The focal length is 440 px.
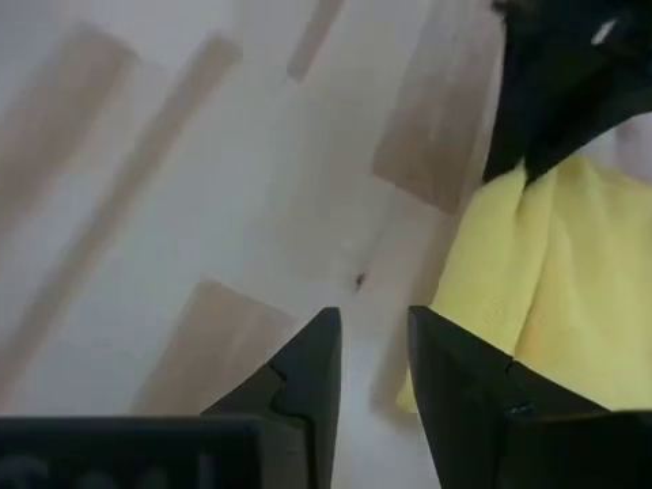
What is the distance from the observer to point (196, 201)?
17.0 centimetres

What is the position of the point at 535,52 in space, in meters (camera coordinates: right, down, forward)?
(0.088, -0.080, 0.183)

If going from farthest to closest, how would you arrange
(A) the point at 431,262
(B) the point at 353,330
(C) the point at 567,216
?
(C) the point at 567,216, (A) the point at 431,262, (B) the point at 353,330

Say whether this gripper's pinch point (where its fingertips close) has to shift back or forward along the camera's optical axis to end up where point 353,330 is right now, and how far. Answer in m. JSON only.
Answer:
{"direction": "forward", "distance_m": 0.063}

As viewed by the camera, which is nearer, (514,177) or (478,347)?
(478,347)

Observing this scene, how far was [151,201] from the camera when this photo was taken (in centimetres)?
16.5

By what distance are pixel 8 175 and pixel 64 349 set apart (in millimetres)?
65

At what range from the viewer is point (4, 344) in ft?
0.442

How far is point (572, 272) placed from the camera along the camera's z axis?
0.689 feet

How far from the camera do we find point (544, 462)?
4.9 centimetres

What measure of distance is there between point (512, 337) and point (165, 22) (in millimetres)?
202

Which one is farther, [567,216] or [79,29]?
[567,216]

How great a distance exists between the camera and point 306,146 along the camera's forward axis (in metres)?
0.195

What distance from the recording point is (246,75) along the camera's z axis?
7.78 inches

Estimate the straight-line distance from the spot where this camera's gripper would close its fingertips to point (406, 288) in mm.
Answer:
81

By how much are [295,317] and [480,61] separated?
186mm

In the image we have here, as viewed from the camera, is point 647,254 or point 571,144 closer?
point 571,144

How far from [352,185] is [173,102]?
0.271 feet

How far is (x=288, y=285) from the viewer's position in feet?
0.558

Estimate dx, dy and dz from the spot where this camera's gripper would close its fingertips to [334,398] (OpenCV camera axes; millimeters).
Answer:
(-9, 10, -26)

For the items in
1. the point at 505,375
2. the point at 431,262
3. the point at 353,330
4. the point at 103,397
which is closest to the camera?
the point at 505,375

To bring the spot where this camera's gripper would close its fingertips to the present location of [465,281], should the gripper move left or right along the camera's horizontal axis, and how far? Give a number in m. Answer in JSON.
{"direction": "right", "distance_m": 0.046}

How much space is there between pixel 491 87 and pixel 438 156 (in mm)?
66

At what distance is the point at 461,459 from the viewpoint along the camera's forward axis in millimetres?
73

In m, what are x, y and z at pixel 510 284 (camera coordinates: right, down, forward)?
(0.078, 0.017, 0.187)

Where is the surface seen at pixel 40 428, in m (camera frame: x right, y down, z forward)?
(-0.023, 0.015, 0.035)

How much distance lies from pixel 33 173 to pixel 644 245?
0.932 feet
